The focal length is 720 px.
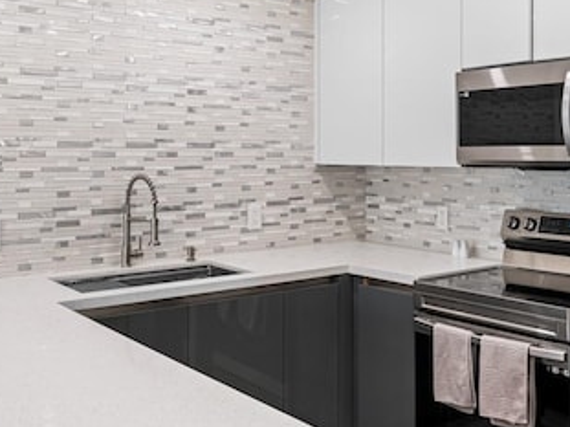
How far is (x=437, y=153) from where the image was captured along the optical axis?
10.3 ft

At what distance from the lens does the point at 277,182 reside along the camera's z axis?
3.68 meters

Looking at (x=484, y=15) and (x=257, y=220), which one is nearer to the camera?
(x=484, y=15)

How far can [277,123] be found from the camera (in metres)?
3.66

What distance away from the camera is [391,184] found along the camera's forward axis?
3.83 metres

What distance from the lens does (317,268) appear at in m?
3.13

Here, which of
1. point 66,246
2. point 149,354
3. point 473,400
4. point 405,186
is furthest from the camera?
point 405,186

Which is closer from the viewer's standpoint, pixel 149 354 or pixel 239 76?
pixel 149 354

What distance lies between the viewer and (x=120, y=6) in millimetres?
3140

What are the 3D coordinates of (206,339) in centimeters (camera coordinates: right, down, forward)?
(-29, 48, 285)

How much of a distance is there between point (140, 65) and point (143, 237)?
75cm

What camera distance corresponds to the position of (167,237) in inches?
132

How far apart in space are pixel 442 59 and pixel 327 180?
1.05 m

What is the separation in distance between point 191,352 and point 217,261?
0.61m

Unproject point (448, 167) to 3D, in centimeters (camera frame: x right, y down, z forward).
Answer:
(75, -21, 329)

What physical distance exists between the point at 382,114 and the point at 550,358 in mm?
1501

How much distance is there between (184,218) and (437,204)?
4.01ft

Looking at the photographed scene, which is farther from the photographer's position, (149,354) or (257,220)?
(257,220)

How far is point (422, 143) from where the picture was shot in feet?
10.5

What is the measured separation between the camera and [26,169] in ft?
9.75

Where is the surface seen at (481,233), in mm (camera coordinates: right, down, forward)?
(910, 93, 3301)

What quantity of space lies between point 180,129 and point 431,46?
3.92 feet

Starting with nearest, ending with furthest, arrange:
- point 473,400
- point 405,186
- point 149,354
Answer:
point 149,354
point 473,400
point 405,186
